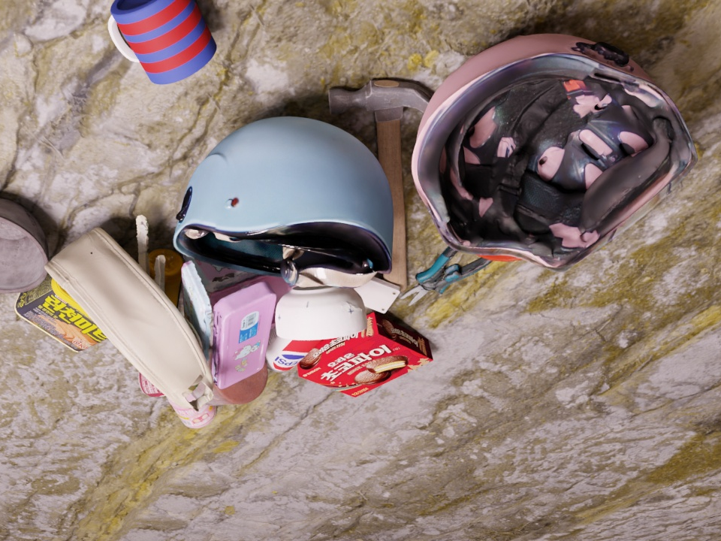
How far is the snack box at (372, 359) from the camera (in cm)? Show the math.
Opposite edges: (308, 380), (412, 328)
Real size across the line of sight ≈ 17.4 cm
Size in the image = √((412 - 308)² + (380 - 328)²) = 116 px
Focal length ≈ 690 px
Distance = focal length · real size / size in the image = 690 · 17.4 / 116 = 103.5 cm
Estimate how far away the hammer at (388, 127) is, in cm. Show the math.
Opposite edges: (412, 80), (386, 280)
Real size across the line of sight ≈ 24.3 cm
Size in the image = √((412 - 386)² + (280 - 80)²) = 202 px
Distance = focal length · real size / size in the image = 690 · 24.3 / 202 = 83.0 cm
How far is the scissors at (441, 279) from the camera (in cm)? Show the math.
Opposite edges: (410, 304), (486, 258)
Real size across the line of sight ≈ 11.8 cm
Size in the image = √((486 - 410)² + (304 - 258)²) = 89 px
Distance = focal length · real size / size in the image = 690 · 11.8 / 89 = 91.5 cm
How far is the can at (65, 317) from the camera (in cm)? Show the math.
Opposite edges: (29, 290), (85, 349)
Real size across the line of sight ≈ 11.5 cm
Size in the image = √((85 - 29)² + (349 - 290)²) = 81 px
Distance = focal length · real size / size in the image = 690 · 11.5 / 81 = 98.0 cm
